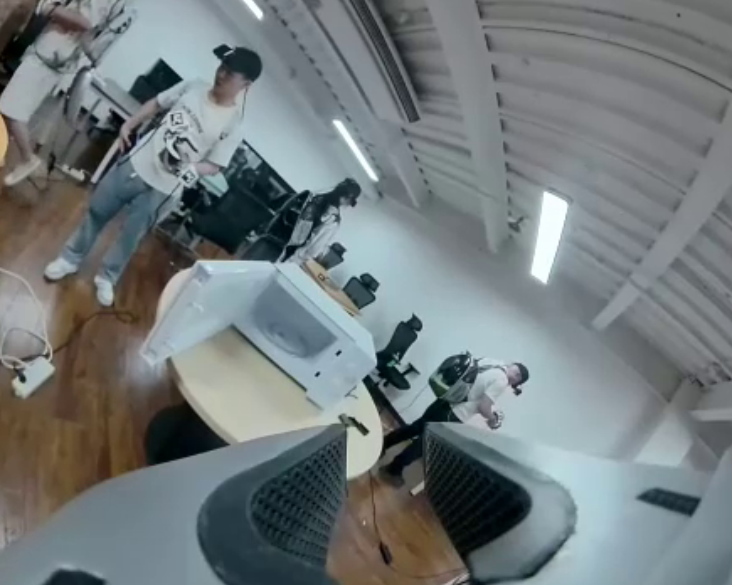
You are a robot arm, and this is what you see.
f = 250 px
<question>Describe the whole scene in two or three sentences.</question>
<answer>A tilted wide-angle view shows a bright room with white walls, a wooden floor and long ceiling lights. A white microwave with its door open sits on a round, light-coloured table in front of the gripper. Several people stand around the room, some wearing caps, with black office chairs near the wall.</answer>
<question>The spot at pixel (621, 350) — depth? Report lengths in feet. Tell me briefly.</question>
<answer>I'd say 6.9 feet.</answer>
<question>Guess how far the spot at pixel (334, 83) is from the lens. Report lengths in feet. Tell me briefly.</question>
<answer>It's 10.1 feet away.</answer>
<question>Tell me the distance from the viewpoint to the microwave at (276, 318). Report lengths in feet. Tell me briefly.</question>
<answer>About 3.2 feet from the camera.</answer>
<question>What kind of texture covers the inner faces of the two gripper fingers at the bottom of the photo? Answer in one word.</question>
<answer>Grid</answer>
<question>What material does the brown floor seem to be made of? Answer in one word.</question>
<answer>Wood</answer>
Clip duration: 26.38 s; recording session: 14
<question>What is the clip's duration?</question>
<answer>26.38 s</answer>
